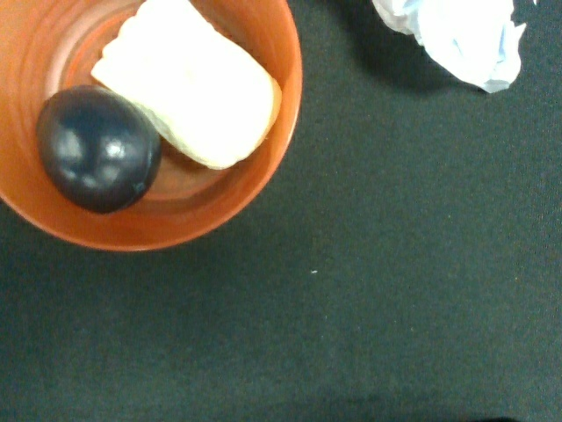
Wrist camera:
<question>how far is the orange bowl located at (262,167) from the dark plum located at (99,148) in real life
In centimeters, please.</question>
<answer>5.8 centimeters</answer>
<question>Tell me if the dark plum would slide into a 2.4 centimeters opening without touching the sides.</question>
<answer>no</answer>
